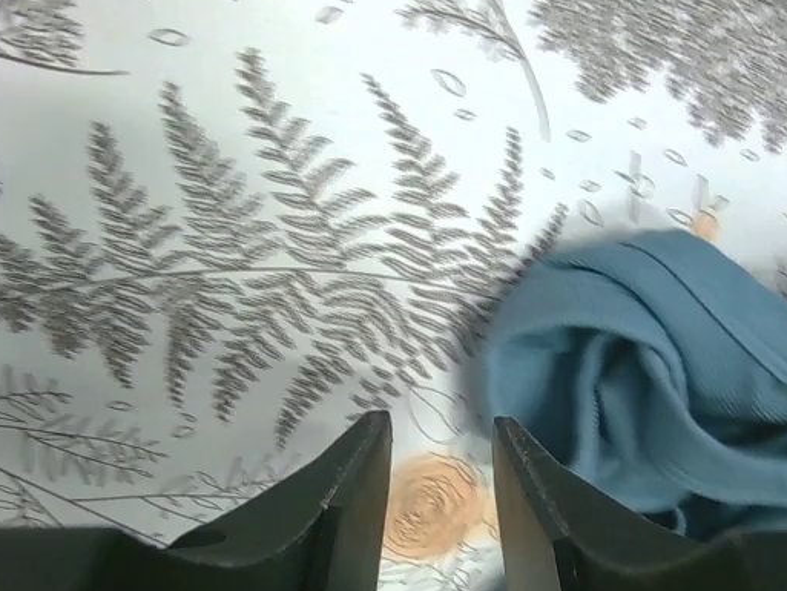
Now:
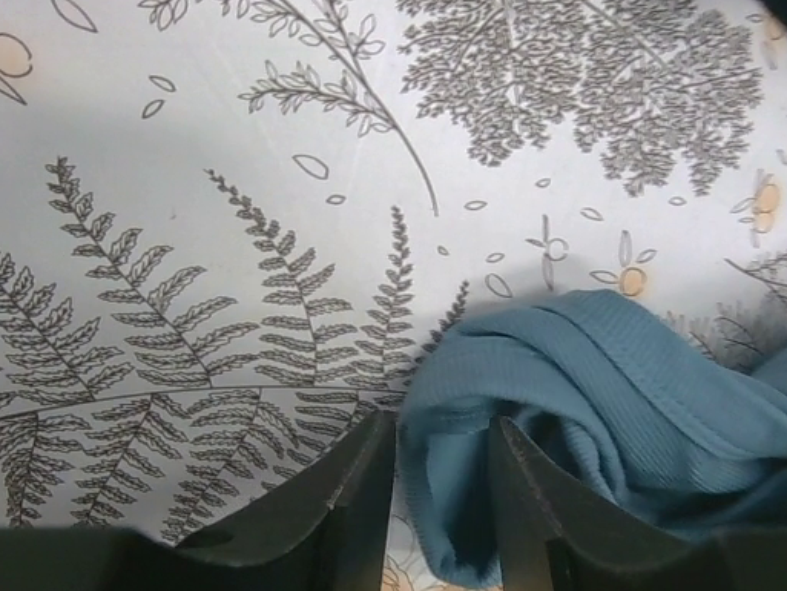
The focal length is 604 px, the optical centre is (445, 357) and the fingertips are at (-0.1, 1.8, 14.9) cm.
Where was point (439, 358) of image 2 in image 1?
[530, 286]
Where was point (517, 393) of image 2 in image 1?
[597, 321]
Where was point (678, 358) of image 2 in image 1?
[753, 298]
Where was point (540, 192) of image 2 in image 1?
[636, 132]
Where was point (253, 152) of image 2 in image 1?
[404, 64]
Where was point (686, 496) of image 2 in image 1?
[742, 422]
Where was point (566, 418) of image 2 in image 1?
[642, 343]
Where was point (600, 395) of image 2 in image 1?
[677, 324]
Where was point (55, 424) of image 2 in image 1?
[215, 286]
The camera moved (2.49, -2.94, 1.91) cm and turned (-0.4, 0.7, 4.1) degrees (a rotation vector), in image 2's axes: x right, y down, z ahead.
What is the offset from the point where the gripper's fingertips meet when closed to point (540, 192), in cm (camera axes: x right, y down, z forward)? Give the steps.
Same point in image 1: (636, 132)
Lens distortion: small
Without the rotation = (636, 132) rotated by (0.4, -0.7, -4.1) degrees = (612, 115)
Shift in y = 115 - 192 = -77 px
Pixels from centre = 115 - 357 = -242 px
Depth = (focal length · move down - pixels from centre · move ahead) / shift = (604 · (-2.94) - (-242) · 1.91) / (-77) = (-1775.76 - (-462.22)) / (-77) = -1313.54 / (-77) = 17.1 cm
Right of the camera = (x - centre x) · depth / focal length = (540 - 445) · 17.1 / 604 = 2.7 cm
Down from the camera = (y - centre y) · depth / focal length = (192 - 357) · 17.1 / 604 = -4.7 cm
From the fingertips = (right, down, depth) - fingertips = (2.7, -4.7, 17.1) - (-0.1, 1.8, 14.9) = (2.8, -6.5, 2.2) cm
Is that point where the fingertips would close? no
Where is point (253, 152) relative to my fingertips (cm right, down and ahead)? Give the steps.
Same point in image 1: (404, 64)
Lens distortion: small
Without the rotation = (404, 64) rotated by (0.4, -0.7, -4.1) degrees = (375, 62)
Shift in x = 375 - 253 = 122 px
Pixels from centre = 375 - 445 = -70 px
Depth = (focal length · move right - pixels from centre · move ahead) / shift = (604 · 2.49 - (-70) · 1.91) / 122 = (1503.96 - (-133.7)) / 122 = 1637.66 / 122 = 13.4 cm
Right of the camera = (x - centre x) · depth / focal length = (253 - 445) · 13.4 / 604 = -4.3 cm
Down from the camera = (y - centre y) · depth / focal length = (152 - 357) · 13.4 / 604 = -4.5 cm
From the fingertips = (right, down, depth) - fingertips = (-4.3, -4.5, 13.4) - (-0.1, 1.8, 14.9) = (-4.2, -6.3, -1.5) cm
Is that point where the fingertips would close? no
